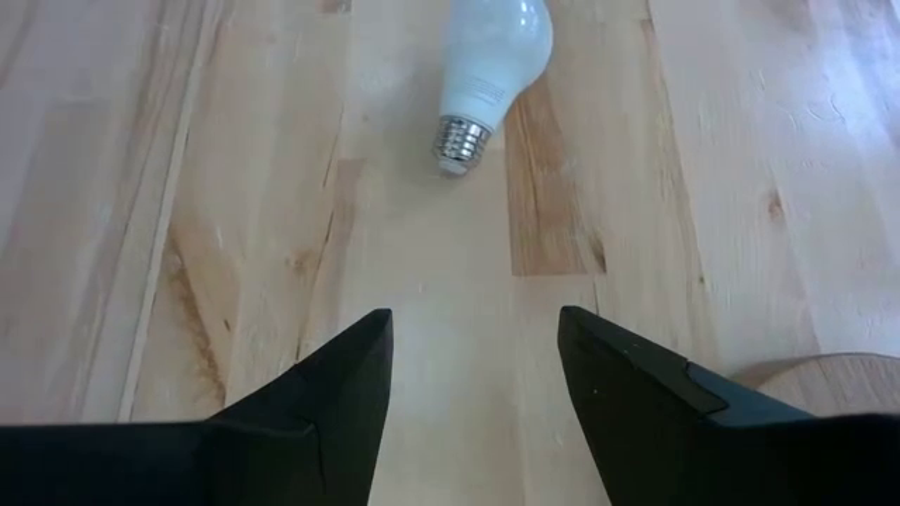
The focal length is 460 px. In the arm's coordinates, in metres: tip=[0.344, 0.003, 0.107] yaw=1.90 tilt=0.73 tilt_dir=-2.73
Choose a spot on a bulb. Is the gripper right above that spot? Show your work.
Bulb: at (490, 63)
Where the gripper would land: (485, 375)
Offset right in the picture ≈ 0.005 m
Offset up in the picture ≈ 0.140 m
Picture right, in the arm's axes = (cos(yaw), sin(yaw)) = (cos(1.90), sin(1.90)) = (-0.323, 0.946)
Picture up, in the arm's axes = (-sin(yaw), cos(yaw)) = (-0.946, -0.323)
Move = offset right × picture right + offset up × picture up = 0.005 × (-0.323, 0.946) + 0.140 × (-0.946, -0.323) = (-0.134, -0.040) m
New position = tip + move = (0.344, 0.003) + (-0.134, -0.040) = (0.210, -0.037) m
Distance to move = √((-0.134)² + (-0.040)²) = 0.140 m
Lined up (within 0.02 m)? 0.140 ≥ 0.02, so no
